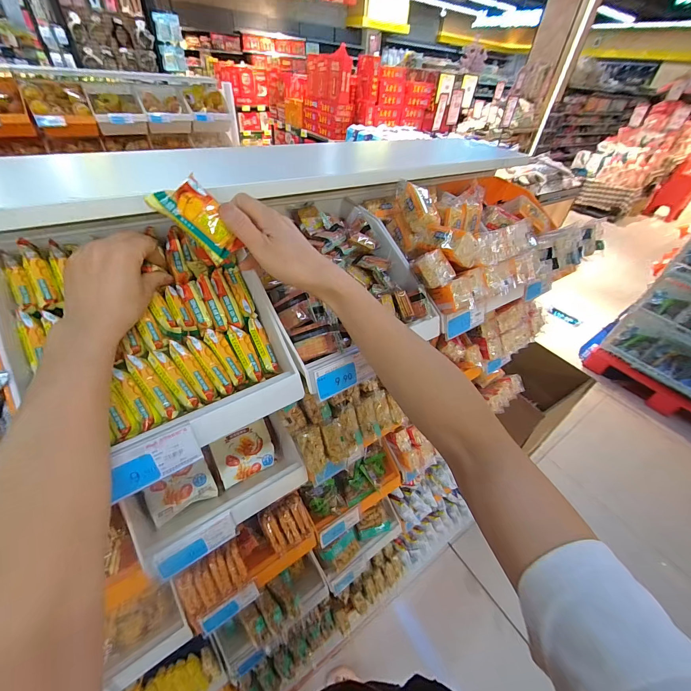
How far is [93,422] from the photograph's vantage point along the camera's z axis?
0.753 ft

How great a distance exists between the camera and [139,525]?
406 mm

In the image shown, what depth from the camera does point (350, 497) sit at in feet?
2.070

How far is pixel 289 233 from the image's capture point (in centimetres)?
29.7

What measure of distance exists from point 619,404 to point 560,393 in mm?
1353

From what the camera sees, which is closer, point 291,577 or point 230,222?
point 230,222

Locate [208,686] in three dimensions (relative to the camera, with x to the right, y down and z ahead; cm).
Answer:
(-23.8, 59.1, 54.2)

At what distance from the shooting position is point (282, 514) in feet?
1.803

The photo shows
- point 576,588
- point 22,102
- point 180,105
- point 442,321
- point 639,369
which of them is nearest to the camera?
point 576,588

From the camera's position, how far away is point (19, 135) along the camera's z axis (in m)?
1.331

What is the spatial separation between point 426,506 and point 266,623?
0.419 m

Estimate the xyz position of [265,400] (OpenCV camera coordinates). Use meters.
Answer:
(-0.083, 0.057, 0.324)

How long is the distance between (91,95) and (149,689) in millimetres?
2128

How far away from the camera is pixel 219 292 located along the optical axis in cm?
37.2

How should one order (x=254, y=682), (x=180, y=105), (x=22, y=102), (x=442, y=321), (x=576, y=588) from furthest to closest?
(x=180, y=105) → (x=22, y=102) → (x=254, y=682) → (x=442, y=321) → (x=576, y=588)

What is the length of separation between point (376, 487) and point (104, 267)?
58.5 cm

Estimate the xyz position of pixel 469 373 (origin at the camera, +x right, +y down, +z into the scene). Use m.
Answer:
(0.251, 0.056, 0.634)

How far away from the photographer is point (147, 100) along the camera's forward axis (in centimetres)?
156.4

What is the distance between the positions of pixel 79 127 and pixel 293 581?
1946 millimetres

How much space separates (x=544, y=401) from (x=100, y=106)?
7.535ft

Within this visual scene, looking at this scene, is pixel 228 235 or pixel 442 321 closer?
pixel 228 235

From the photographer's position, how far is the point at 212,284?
0.373m
